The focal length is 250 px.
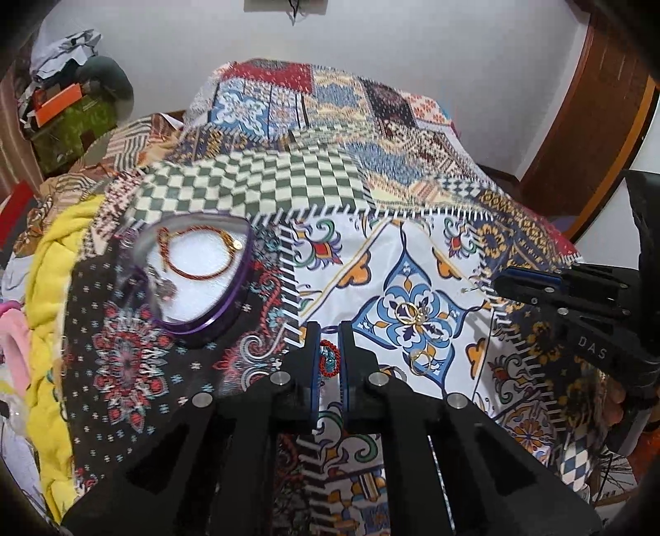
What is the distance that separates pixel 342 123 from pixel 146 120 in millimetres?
730

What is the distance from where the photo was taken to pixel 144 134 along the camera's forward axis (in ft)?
2.012

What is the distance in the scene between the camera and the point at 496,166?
5.650ft

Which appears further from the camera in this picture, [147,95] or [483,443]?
[147,95]

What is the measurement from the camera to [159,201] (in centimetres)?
20.4

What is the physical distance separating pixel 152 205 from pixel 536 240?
0.425 metres

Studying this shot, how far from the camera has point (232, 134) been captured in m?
0.396

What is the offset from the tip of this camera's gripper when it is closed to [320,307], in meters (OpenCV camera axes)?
(-0.007, -0.004, 0.054)

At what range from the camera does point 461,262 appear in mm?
231

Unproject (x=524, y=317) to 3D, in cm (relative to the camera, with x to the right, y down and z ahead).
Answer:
(18.6, 5.1, 18.9)

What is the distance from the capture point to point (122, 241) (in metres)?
0.173

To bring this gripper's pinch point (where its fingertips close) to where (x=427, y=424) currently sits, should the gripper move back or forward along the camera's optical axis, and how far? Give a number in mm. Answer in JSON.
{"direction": "back", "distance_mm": 71}

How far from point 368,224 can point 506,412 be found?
0.672ft

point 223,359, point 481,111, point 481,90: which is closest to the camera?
point 223,359

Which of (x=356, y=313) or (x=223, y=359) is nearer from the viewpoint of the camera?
(x=223, y=359)

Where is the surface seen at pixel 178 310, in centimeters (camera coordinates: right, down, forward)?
(-9.6, 2.9, 13.8)

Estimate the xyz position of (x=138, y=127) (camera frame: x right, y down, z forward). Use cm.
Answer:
(-69.0, -49.4, 60.9)

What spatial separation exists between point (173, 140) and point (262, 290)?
1.626 feet

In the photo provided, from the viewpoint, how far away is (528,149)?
154.4 centimetres

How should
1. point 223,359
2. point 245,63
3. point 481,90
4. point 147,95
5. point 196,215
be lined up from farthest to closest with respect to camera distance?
point 481,90 > point 147,95 > point 245,63 > point 196,215 > point 223,359

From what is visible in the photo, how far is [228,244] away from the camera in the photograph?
0.182 metres

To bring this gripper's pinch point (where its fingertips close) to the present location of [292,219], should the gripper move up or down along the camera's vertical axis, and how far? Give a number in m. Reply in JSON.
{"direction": "up", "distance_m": 0.074}

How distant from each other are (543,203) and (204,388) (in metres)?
2.324

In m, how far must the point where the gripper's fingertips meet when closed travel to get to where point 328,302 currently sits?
0.058

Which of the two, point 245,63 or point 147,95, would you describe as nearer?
point 245,63

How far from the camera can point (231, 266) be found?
171 mm

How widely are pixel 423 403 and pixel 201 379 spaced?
0.134 m
